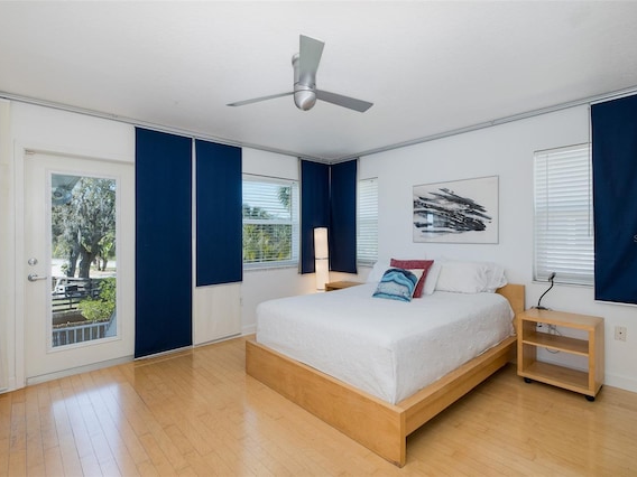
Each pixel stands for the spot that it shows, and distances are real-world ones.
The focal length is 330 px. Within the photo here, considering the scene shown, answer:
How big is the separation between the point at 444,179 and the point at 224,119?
256 centimetres

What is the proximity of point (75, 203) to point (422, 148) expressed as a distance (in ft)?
12.6

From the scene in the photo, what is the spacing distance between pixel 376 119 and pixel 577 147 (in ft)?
6.00

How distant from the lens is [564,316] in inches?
113

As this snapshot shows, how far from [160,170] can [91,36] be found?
1.71 metres

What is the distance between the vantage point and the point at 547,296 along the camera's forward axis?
3178 millimetres

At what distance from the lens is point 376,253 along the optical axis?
4.70m

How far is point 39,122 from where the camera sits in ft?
9.57

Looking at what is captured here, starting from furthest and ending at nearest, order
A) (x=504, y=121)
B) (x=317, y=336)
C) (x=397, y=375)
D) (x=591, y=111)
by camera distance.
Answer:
(x=504, y=121), (x=591, y=111), (x=317, y=336), (x=397, y=375)

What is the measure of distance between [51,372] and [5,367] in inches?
14.1

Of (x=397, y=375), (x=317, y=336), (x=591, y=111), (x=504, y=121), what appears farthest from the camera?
(x=504, y=121)

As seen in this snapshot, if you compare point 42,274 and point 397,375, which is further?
point 42,274

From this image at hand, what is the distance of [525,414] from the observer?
2416 millimetres

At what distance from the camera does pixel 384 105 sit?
121 inches

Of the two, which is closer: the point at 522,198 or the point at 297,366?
the point at 297,366

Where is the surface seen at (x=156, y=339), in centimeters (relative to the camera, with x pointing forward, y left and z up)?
(358, 176, -110)

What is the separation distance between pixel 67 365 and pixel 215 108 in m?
2.81

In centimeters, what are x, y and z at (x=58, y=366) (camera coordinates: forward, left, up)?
(306, 242, -120)

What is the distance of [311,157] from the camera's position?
503 centimetres

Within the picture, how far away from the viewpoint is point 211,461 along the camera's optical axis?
6.29 ft

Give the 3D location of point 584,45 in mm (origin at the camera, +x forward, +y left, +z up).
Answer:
(2116, -1686, 1225)

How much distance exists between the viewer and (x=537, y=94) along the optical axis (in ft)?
9.32

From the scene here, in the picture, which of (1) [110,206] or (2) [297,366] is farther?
(1) [110,206]
